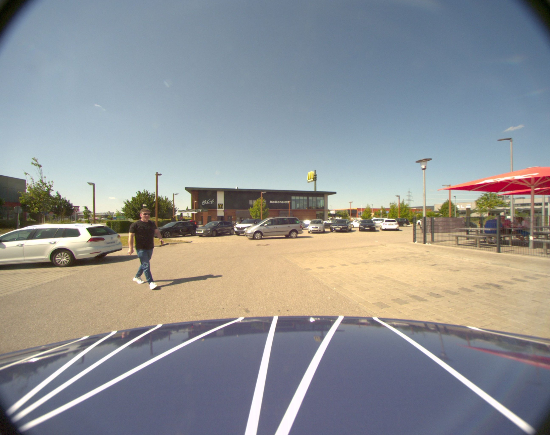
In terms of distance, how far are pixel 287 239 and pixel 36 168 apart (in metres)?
18.9

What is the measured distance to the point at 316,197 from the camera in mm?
57100

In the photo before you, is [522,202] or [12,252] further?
[522,202]

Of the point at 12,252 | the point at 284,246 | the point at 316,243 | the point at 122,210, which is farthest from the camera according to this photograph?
the point at 122,210

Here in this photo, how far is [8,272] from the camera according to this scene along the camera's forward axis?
6.78m

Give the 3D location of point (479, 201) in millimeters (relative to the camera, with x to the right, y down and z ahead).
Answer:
(28420, -2563, 26991)

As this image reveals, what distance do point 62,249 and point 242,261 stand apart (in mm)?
6127

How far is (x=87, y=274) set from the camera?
6277mm

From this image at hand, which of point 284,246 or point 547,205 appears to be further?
point 547,205

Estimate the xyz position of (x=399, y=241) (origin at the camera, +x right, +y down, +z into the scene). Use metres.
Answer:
(7.97, 1.40, 12.46)

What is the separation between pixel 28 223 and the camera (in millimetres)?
43040

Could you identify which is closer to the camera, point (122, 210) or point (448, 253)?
point (448, 253)

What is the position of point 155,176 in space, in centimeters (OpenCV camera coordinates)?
(-1127, -401, 1805)

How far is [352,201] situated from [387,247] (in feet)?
143

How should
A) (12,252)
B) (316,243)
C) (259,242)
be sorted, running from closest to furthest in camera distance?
(12,252) → (316,243) → (259,242)

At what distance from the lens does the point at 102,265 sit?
743 cm

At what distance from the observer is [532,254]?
6.89 m

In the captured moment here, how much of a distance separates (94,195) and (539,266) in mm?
33166

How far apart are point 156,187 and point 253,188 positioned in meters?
32.9

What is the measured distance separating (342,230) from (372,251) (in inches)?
494

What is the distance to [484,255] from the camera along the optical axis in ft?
22.9

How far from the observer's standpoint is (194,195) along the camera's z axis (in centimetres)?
4833

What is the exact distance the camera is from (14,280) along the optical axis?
18.9ft
